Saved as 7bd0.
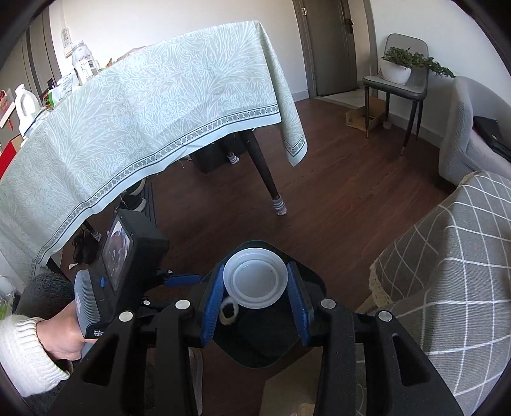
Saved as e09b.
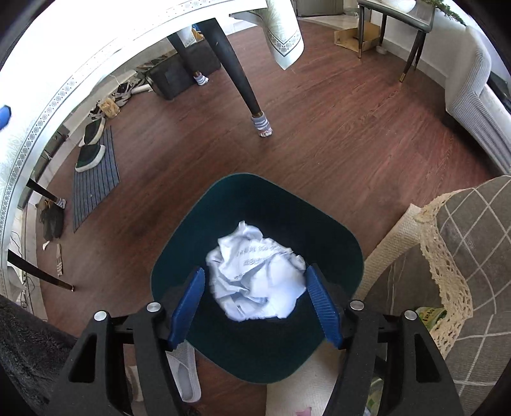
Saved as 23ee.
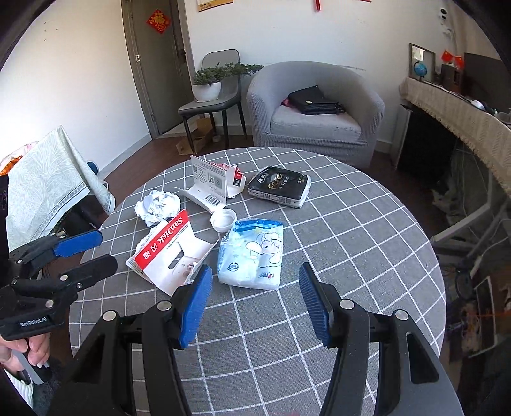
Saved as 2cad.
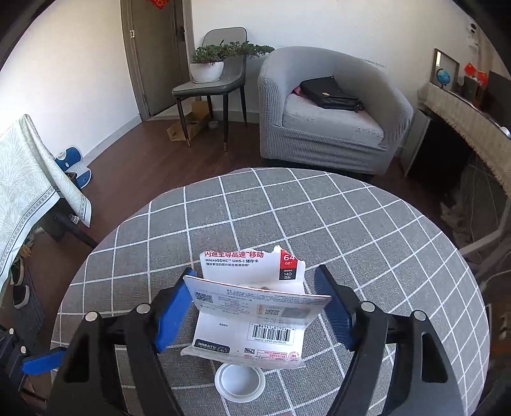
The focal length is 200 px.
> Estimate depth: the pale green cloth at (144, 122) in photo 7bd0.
about 0.328 meters
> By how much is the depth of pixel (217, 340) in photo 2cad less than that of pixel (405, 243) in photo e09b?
0.304 meters
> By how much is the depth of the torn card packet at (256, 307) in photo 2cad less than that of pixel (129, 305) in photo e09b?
0.404 meters
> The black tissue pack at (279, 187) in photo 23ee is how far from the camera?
about 0.244 meters
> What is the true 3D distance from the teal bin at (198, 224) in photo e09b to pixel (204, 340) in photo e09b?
about 0.163 meters
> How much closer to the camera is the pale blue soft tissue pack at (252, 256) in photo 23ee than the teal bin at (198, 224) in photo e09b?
0.093 meters
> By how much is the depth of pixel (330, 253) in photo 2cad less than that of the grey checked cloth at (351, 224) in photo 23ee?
0.059 meters
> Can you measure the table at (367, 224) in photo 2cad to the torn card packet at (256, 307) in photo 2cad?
about 0.139 meters
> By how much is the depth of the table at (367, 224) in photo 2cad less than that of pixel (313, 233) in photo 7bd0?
0.576 meters
